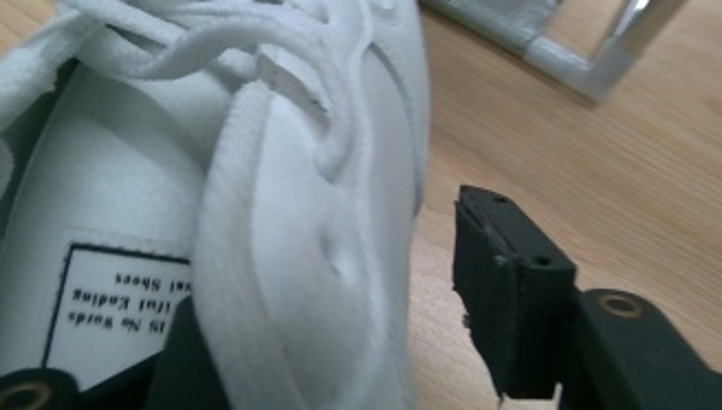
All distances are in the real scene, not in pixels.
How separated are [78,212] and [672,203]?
0.193 metres

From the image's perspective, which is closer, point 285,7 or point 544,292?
point 544,292

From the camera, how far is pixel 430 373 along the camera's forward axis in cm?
15.1

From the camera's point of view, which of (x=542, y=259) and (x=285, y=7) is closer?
(x=542, y=259)

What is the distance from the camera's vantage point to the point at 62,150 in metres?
0.096

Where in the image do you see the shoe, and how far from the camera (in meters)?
[302,155], 0.081 meters

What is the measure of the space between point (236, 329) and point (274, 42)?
0.188 ft

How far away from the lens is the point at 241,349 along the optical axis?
6.1 cm

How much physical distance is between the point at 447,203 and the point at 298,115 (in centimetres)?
9.8

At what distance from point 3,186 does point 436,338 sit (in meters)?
0.124

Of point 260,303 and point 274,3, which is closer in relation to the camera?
point 260,303

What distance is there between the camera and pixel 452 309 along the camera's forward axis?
159mm

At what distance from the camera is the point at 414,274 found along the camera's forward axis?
0.162 meters

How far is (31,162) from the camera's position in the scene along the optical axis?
98 mm

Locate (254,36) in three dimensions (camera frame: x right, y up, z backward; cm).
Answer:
(-2.1, 3.3, -9.3)

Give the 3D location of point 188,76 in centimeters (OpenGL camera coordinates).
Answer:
(-3.6, 2.7, -9.7)

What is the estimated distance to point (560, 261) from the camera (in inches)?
2.89

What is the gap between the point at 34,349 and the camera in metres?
0.089
